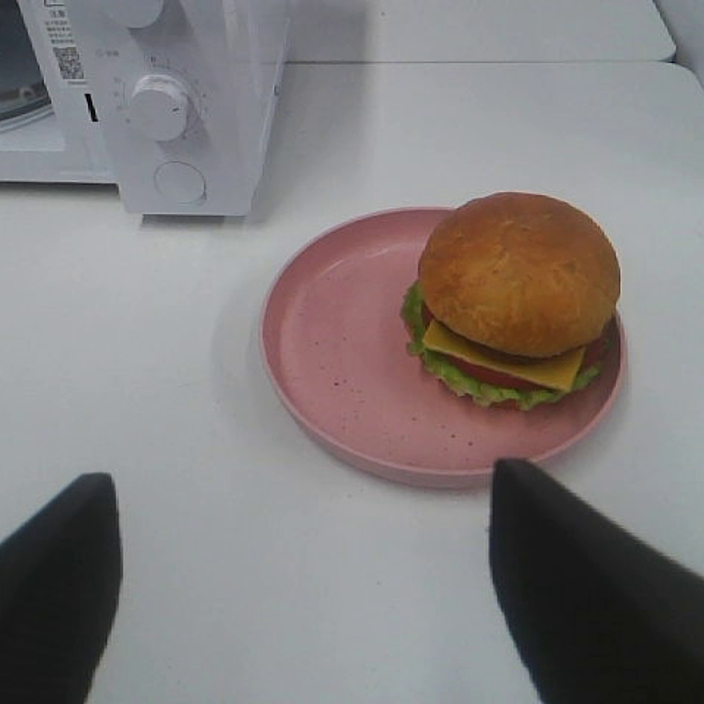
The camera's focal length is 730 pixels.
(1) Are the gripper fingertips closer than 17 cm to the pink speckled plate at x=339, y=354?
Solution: Nope
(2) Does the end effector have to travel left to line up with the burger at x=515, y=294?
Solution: Nope
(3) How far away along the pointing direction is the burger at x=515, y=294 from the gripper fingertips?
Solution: About 25.3 cm
